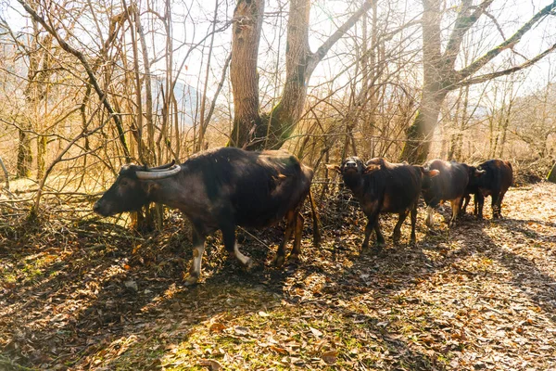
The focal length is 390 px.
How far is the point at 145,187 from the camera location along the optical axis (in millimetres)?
5082

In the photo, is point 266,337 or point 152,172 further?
point 152,172

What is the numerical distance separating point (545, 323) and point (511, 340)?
0.73 metres

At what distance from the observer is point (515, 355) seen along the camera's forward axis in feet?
13.1

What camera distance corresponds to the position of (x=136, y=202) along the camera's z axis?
16.8 feet

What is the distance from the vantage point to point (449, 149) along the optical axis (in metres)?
17.4

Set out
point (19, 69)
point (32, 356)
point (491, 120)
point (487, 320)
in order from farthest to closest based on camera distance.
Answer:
point (491, 120), point (19, 69), point (487, 320), point (32, 356)

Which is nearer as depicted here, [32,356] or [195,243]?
[32,356]

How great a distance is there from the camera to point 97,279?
17.4 ft

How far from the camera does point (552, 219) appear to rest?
9930mm

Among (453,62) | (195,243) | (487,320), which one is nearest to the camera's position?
(487,320)

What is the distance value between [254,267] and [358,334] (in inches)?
89.9

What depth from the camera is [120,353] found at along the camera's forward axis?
3.62 meters

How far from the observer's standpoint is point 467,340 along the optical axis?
4184 mm

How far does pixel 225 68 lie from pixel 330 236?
383cm

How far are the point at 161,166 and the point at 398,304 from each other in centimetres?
361

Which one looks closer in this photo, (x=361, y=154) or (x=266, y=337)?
(x=266, y=337)

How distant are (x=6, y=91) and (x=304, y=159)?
7144 mm

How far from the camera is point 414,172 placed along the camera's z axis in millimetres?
8117

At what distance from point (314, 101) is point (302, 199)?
341 cm

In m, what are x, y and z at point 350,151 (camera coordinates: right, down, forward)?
(1.89, -0.88, 10.09)

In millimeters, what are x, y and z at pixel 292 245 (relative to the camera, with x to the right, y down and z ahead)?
(264, 1100, 7148)

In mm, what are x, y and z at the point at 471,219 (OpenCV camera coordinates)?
(5132, 898, 10312)
